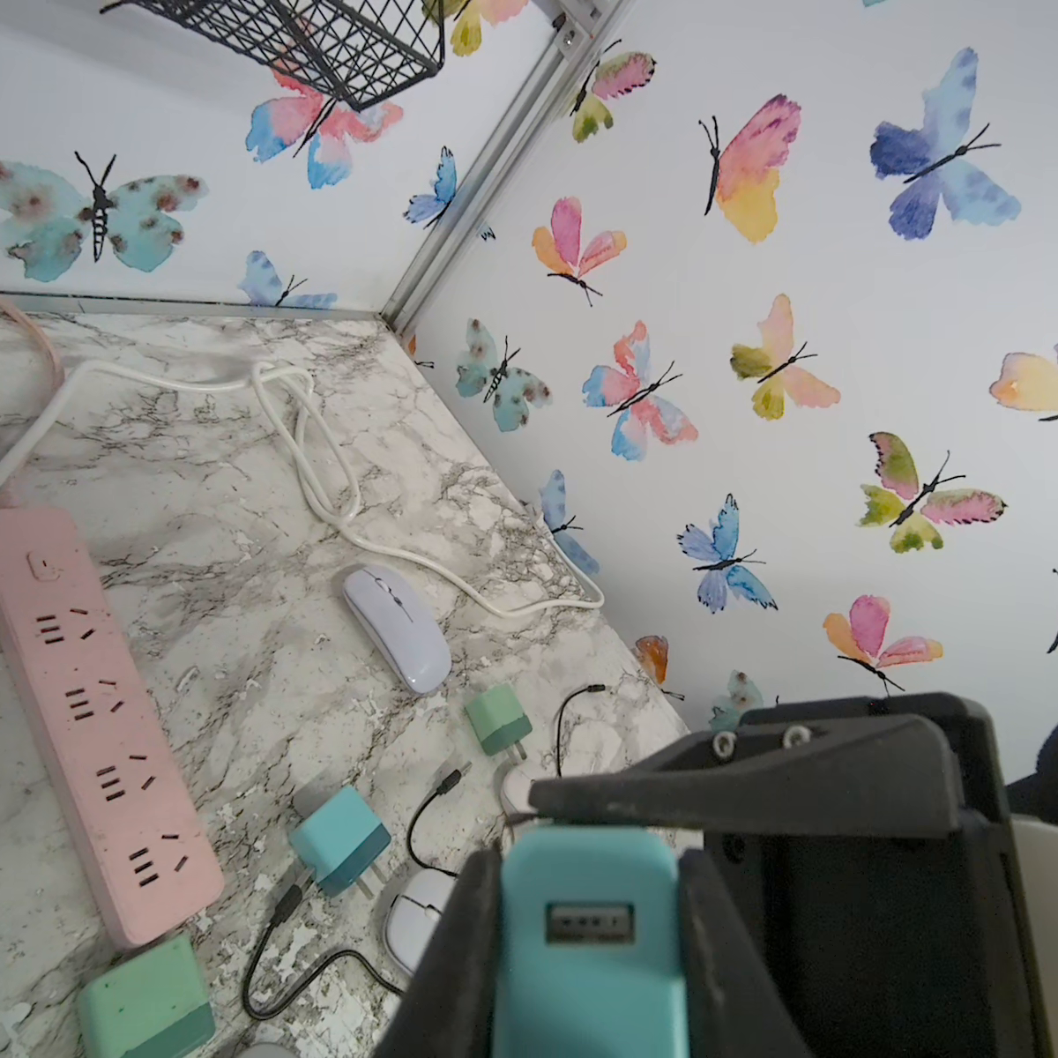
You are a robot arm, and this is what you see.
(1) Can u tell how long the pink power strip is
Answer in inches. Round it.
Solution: Approximately 9 inches.
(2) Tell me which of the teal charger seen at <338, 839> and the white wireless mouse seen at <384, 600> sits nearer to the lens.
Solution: The teal charger.
